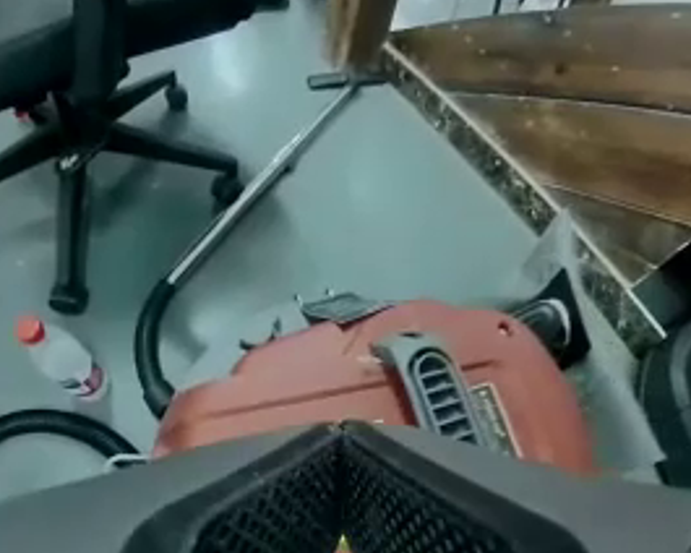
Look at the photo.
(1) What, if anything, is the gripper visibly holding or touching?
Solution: The gripper is not visibly holding anything, and contact with any object cannot be confirmed from this view.
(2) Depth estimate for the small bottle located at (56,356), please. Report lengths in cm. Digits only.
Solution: 48.4
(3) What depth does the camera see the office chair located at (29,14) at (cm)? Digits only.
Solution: 34.9
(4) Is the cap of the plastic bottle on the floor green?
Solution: No, the cap of the bottle is red.
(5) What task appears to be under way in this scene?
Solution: The task appears to involve cleaning the floor with a vacuum cleaner, although no cleaning motion can be confirmed from this image.
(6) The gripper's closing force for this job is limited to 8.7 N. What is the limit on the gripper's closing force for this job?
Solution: The gripper's closing force is limited to 8.7 N.
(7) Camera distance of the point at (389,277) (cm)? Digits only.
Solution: 83.5
